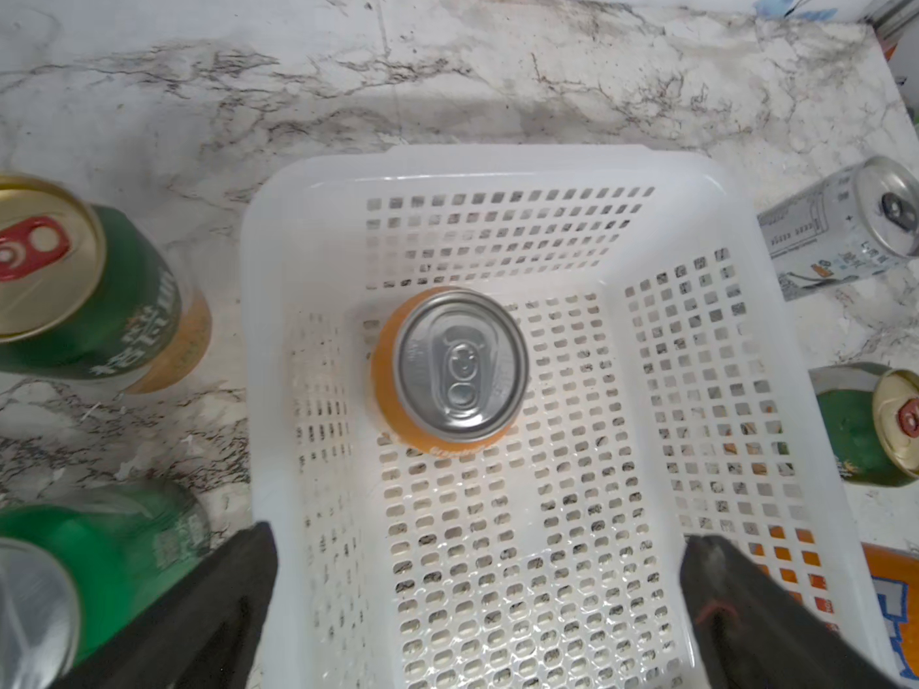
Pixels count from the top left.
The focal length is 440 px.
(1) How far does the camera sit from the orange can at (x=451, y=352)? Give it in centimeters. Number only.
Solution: 16.6
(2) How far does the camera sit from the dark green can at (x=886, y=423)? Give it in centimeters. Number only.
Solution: 23.3
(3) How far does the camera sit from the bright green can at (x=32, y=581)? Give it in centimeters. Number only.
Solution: 12.5
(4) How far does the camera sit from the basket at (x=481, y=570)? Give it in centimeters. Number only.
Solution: 26.2
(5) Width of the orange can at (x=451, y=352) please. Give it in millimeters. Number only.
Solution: 60
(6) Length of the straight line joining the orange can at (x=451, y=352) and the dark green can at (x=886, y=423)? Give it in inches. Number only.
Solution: 9.4
